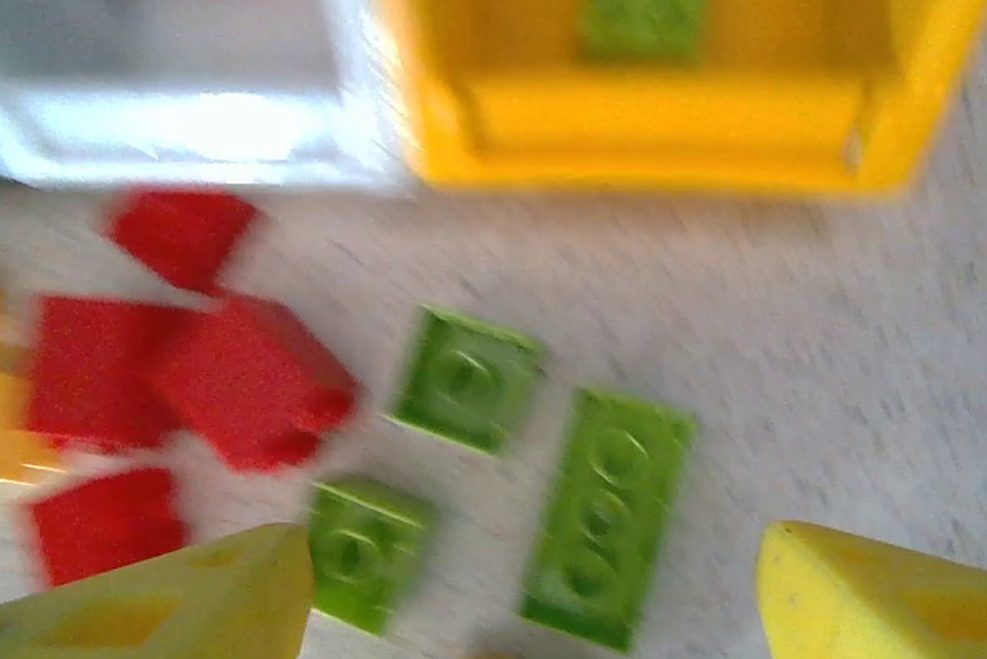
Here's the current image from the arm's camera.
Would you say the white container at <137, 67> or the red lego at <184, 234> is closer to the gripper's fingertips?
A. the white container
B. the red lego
B
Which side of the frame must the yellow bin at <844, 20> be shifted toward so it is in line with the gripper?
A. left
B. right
A
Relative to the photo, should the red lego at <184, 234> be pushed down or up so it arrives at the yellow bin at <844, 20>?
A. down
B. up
B
